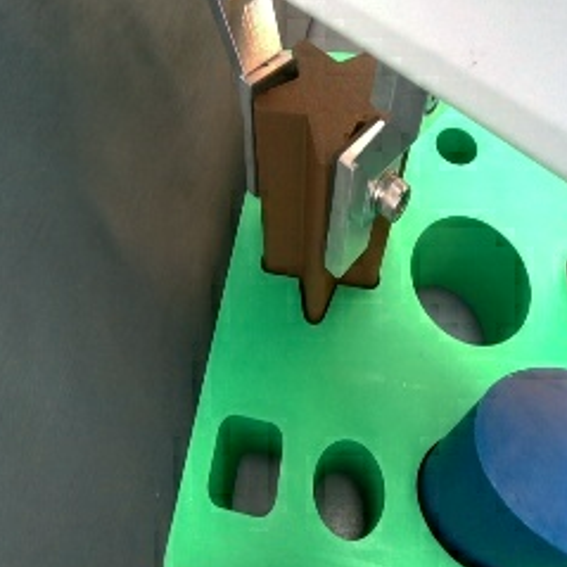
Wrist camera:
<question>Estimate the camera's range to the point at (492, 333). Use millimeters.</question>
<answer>~203 mm.</answer>
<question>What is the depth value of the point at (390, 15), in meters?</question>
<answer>~0.076 m.</answer>
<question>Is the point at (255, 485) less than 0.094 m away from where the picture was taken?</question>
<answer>Nope.</answer>
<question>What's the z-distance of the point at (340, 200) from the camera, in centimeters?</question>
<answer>~12.0 cm.</answer>
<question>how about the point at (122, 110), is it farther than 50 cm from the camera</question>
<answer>Nope.</answer>
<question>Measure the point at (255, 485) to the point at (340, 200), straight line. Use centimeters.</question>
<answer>~10.9 cm.</answer>
